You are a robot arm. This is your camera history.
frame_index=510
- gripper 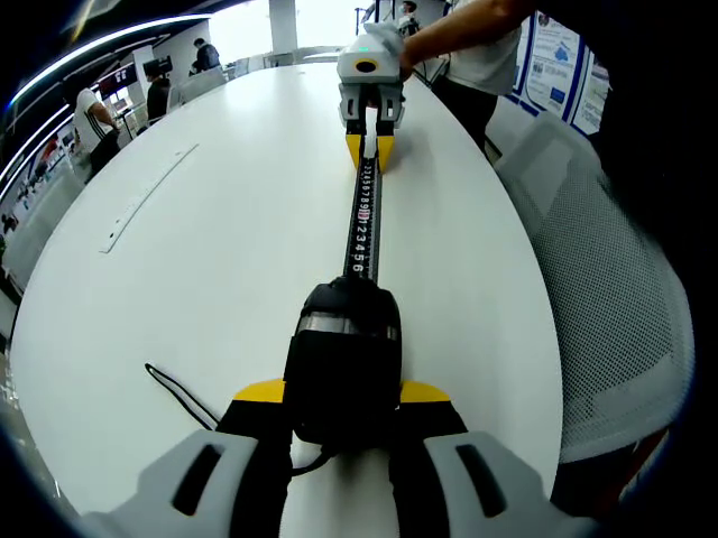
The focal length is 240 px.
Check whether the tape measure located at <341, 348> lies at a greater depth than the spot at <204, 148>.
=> No
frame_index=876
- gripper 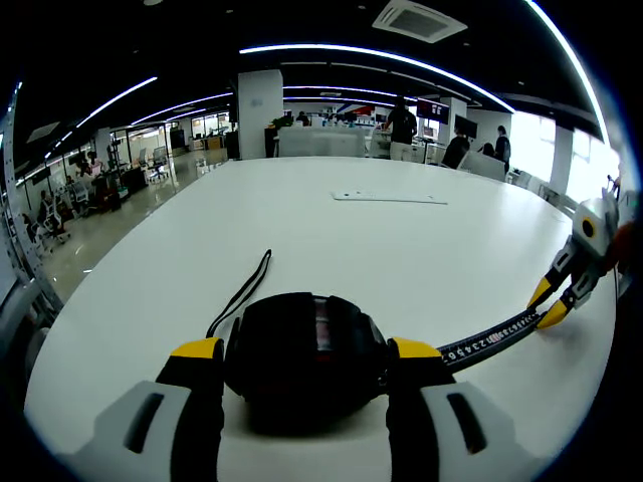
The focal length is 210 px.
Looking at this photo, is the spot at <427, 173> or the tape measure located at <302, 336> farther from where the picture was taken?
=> spot at <427, 173>
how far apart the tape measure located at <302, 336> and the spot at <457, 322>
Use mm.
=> 178
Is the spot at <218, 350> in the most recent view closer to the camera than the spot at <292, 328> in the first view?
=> Yes
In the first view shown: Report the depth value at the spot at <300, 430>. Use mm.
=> 76
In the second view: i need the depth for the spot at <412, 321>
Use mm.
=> 176
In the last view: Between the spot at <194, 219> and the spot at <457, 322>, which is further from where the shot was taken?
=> spot at <194, 219>
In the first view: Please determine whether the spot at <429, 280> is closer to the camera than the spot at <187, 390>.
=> No
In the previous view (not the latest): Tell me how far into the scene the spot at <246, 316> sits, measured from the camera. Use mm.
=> 174
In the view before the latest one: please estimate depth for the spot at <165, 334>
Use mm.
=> 158
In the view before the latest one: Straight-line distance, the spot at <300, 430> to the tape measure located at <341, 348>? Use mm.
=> 39
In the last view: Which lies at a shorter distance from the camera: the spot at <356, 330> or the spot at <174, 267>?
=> spot at <356, 330>
